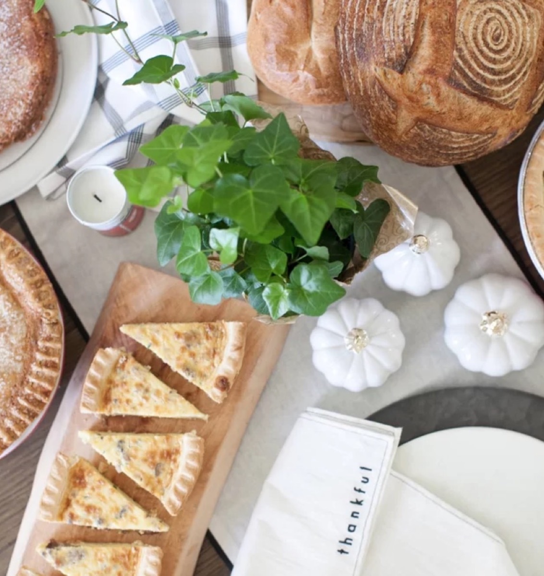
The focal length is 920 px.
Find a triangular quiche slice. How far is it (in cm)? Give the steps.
Pixel: (91, 500)
Opposite edges: (47, 481), (166, 531)
Apparent span = √((166 − 47)² + (531 − 481)²) = 129 px
Actual span ≈ 12.8 cm
Distance from the camera = focal length × actual span ÷ apparent span = 920 × 12.8 ÷ 129 = 91.3 cm
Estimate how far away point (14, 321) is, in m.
0.904
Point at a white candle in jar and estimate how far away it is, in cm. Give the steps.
Pixel: (102, 201)
Opposite edges: (73, 176), (132, 230)
Apparent span = √((132 − 73)² + (230 − 176)²) = 80 px
Actual span ≈ 7.9 cm
Distance from the camera = focal length × actual span ÷ apparent span = 920 × 7.9 ÷ 80 = 90.8 cm
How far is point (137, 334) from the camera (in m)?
0.927
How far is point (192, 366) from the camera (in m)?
0.924
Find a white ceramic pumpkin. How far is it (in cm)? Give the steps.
Pixel: (357, 343)
Opposite edges: (317, 368), (397, 318)
Apparent span = √((397 − 317)² + (368 − 318)²) = 94 px
Actual span ≈ 9.2 cm
Distance from the camera = focal length × actual span ÷ apparent span = 920 × 9.2 ÷ 94 = 90.0 cm
